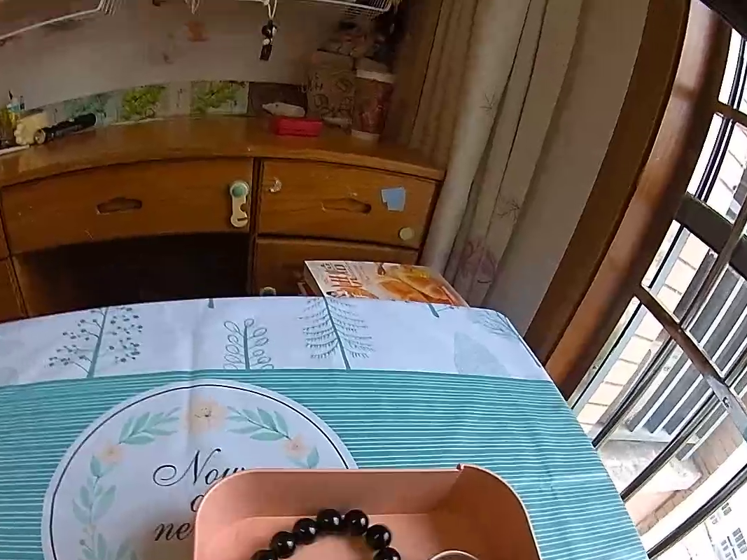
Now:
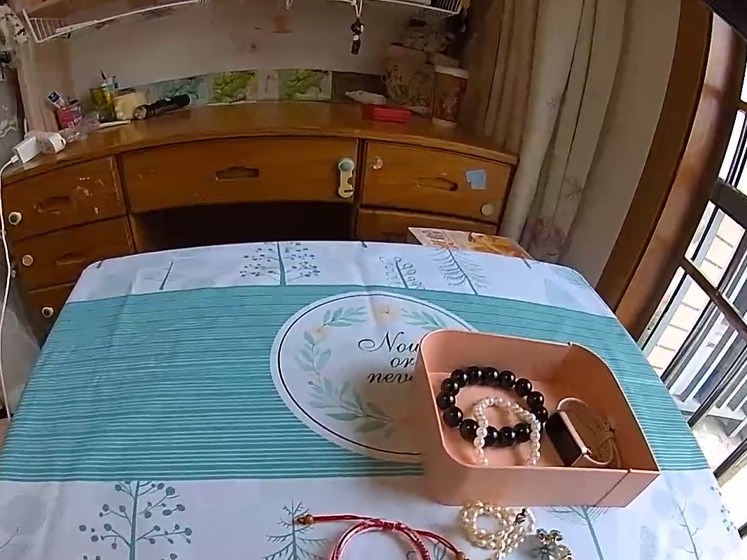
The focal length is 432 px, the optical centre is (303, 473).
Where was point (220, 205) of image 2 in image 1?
[103, 242]
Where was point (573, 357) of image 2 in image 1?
[464, 482]
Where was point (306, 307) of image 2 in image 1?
[106, 414]
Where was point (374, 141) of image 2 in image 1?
[271, 160]
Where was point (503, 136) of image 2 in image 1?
[430, 147]
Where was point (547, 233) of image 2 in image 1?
[478, 258]
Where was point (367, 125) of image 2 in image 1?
[274, 141]
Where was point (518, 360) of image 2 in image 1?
[372, 497]
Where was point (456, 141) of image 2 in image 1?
[372, 155]
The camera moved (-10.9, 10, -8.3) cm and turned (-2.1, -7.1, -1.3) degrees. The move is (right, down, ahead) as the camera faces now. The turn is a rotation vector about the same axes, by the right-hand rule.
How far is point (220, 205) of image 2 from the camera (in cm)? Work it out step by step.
Match in image 1: (103, 242)
Lens distortion: too large to triangulate
Depth ≈ 78.3 cm
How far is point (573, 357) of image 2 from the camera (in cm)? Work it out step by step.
Match in image 1: (464, 482)
Lens distortion: too large to triangulate
Depth ≈ 31.0 cm
